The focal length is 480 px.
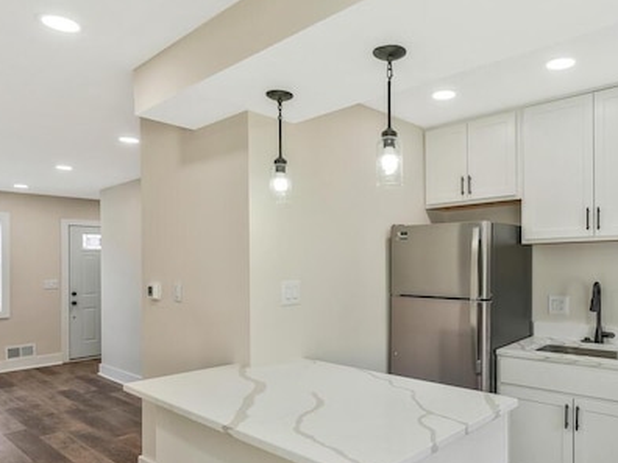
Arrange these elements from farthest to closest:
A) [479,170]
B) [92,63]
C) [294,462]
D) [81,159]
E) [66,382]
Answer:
[66,382], [81,159], [479,170], [92,63], [294,462]

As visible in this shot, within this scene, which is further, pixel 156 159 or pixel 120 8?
pixel 156 159

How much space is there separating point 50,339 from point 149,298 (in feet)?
15.8

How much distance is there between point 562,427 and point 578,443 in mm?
106

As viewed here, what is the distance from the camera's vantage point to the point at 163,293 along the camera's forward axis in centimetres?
303

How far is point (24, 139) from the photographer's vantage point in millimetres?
4111

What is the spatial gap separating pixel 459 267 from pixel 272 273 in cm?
108

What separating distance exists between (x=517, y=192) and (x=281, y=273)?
5.07 ft

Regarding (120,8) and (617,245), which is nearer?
(120,8)

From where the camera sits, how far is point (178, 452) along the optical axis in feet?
6.65

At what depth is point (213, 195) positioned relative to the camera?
2663 millimetres

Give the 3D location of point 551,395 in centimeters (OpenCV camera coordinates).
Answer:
(134, 90, 243)

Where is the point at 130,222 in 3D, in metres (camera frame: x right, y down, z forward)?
(-2.03, -0.08, 5.96)

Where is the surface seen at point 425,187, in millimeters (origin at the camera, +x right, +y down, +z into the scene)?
(839, -308, 3368)

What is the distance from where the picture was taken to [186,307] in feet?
9.29

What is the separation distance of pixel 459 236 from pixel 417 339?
2.28 feet

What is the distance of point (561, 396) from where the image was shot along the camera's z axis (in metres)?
2.39

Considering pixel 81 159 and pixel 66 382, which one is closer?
pixel 81 159

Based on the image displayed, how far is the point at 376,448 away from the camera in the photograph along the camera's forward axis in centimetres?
129

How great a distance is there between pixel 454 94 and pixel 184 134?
1.57 m

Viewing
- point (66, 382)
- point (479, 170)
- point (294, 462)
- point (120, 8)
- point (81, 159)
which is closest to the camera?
point (294, 462)

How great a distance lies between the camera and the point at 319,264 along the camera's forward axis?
269 centimetres

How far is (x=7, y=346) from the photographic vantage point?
678cm
